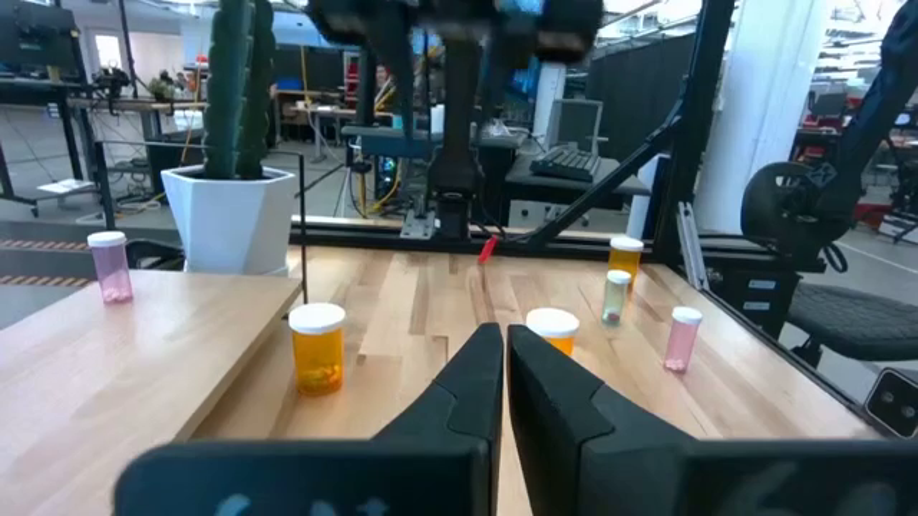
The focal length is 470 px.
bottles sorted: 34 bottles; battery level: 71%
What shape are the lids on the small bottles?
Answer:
Round and flat
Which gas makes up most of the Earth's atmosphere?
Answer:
Nitrogen
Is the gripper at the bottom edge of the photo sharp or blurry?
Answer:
Blurry towards the bottom edge
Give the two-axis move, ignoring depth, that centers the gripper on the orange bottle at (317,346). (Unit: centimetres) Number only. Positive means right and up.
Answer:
-13.8, -15.1
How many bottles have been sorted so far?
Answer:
So far, 34 bottles have been sorted.
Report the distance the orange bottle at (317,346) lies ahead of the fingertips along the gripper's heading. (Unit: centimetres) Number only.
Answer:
26.0
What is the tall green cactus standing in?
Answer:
The cactus is standing in a white faceted pot.
